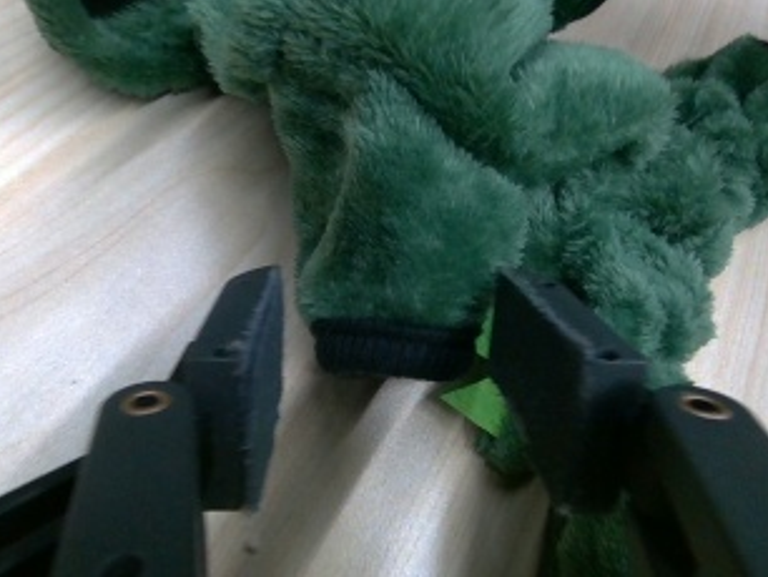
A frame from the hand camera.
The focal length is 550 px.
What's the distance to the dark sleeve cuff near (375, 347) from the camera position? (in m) Approximately 0.095 m.
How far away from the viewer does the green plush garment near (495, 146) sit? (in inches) Somewhere near 4.0 in.
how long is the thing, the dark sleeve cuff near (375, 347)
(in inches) Around 1.1 in long.
